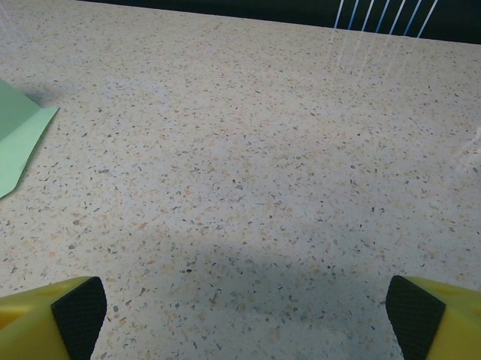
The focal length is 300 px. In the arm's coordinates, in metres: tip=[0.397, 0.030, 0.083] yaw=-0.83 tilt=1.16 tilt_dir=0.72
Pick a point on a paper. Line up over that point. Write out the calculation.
Paper: at (24, 120)
Where the gripper would land: (238, 343)
Error right in the image ~ -0.184 m
Error up in the image ~ 0.167 m
Image right, in the arm's axes = (cos(yaw), sin(yaw)) = (cos(-0.83), sin(-0.83)) = (0.675, -0.738)
Image up, in the arm's axes = (-sin(yaw), cos(yaw)) = (0.738, 0.675)
Move = error right * image right + error up * image up = -0.184 * (0.675, -0.738) + 0.167 * (0.738, 0.675) = (-0.001, 0.249) m
Target = tip + move = (0.397, 0.030) + (-0.001, 0.249) = (0.396, 0.279) m
Distance to move = sqrt((-0.001)**2 + 0.249**2) = 0.249 m
Lined up already (within 0.02 m)? 0.249 >= 0.02, so no
